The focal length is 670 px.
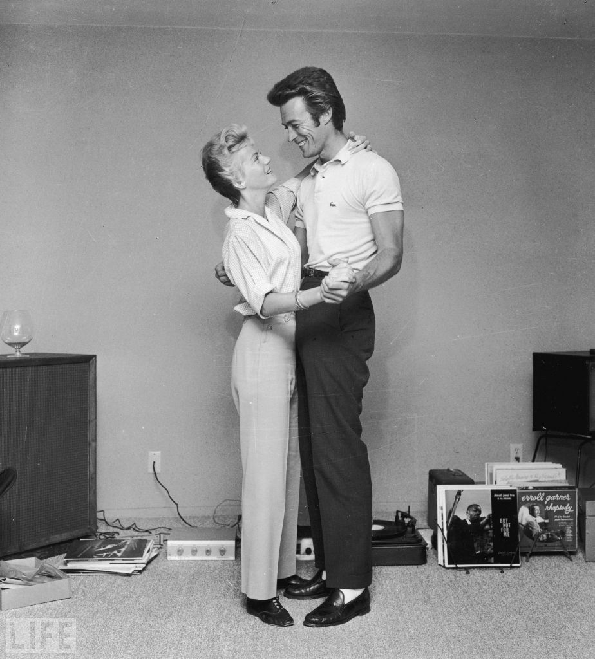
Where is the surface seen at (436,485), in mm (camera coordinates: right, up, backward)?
(586, -659, -2850)

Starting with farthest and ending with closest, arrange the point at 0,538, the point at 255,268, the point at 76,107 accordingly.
the point at 76,107 → the point at 0,538 → the point at 255,268

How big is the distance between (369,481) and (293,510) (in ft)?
0.97

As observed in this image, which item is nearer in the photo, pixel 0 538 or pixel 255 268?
pixel 255 268

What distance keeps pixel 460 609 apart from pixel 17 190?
2.65 m

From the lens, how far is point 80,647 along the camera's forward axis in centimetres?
198

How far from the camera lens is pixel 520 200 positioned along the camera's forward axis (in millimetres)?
3344

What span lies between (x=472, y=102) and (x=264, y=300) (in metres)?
1.87

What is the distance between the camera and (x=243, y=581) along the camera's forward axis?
7.29 feet

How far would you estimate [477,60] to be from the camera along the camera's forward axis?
130 inches

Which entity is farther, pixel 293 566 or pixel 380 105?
pixel 380 105

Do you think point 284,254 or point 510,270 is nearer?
point 284,254

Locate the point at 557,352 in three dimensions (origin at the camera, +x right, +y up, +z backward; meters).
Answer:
(1.26, -0.11, -3.27)

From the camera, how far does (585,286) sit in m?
3.38

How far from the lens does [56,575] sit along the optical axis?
2412 mm

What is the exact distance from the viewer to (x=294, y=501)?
2.33 m

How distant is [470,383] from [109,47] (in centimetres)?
238

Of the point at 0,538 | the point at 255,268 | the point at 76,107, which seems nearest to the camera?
the point at 255,268

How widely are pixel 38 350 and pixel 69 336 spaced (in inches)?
6.3

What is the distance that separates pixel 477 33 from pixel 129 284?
2.07 metres

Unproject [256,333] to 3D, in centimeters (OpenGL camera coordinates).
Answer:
(-13, -1, -221)

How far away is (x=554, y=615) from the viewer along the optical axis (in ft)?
7.18

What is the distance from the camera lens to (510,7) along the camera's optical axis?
9.92ft
